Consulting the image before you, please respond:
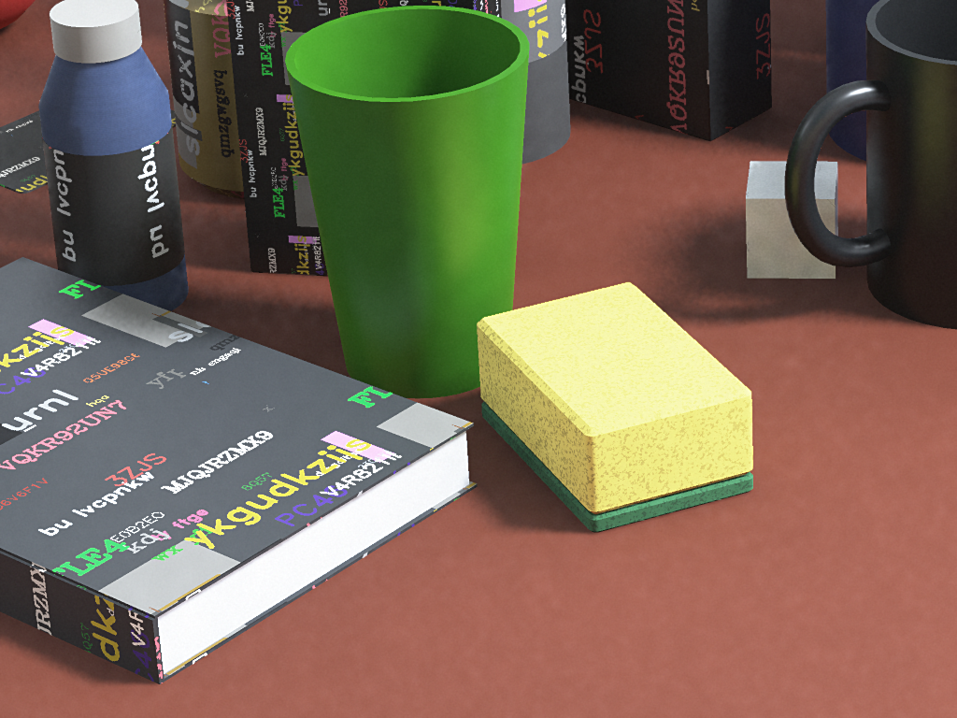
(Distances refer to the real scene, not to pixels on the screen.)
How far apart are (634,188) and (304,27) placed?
0.159m

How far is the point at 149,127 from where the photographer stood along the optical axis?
123.4 cm

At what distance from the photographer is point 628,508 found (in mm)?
1119

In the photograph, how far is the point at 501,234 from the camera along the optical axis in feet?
3.880

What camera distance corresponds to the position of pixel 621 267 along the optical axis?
1.279 meters

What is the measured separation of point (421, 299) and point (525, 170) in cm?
18.7

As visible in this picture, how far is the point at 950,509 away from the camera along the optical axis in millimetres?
1120

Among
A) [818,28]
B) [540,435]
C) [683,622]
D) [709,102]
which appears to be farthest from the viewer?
[818,28]

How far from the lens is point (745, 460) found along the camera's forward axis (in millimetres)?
1128

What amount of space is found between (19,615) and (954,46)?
1.280ft

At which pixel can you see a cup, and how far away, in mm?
(414,184), 1155 mm

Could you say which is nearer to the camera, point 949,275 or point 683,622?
point 683,622

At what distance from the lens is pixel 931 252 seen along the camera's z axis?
1215 mm

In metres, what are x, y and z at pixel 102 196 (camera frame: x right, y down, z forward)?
(-0.128, -0.055, 1.238)

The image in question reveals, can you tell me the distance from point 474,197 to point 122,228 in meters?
0.144

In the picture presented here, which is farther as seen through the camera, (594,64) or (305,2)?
(594,64)

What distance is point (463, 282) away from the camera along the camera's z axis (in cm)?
118.0

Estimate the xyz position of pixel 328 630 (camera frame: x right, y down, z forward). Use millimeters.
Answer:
(-44, 80, 1076)

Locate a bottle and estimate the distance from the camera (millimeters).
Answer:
(111,156), 1231 millimeters
